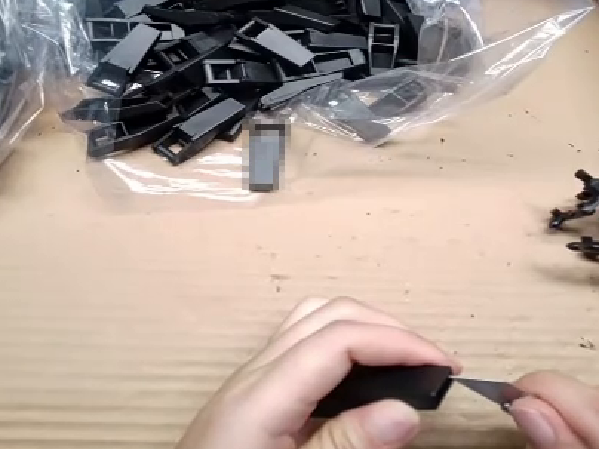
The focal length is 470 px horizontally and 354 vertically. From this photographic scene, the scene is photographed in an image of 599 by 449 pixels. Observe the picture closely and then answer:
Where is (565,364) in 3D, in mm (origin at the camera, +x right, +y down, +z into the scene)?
(109, 74, 203)

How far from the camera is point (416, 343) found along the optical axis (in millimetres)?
148

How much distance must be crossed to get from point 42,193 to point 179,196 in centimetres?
6.8

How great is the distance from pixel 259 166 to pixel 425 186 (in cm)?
8.9

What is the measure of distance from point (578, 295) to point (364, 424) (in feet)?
0.438

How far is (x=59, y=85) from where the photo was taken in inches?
10.51

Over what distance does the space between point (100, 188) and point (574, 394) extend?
0.740ft

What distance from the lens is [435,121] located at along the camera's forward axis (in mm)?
262

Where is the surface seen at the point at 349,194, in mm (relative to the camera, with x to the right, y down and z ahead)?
(26, -22, 245)

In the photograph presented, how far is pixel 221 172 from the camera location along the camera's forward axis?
25.2 centimetres

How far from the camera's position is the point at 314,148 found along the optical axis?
25.9 centimetres

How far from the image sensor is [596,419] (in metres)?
0.131

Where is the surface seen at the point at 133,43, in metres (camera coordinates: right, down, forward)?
(-0.092, -0.133, 0.250)

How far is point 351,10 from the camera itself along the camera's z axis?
261 mm

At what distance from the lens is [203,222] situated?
0.786 ft

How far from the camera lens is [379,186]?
0.246 meters
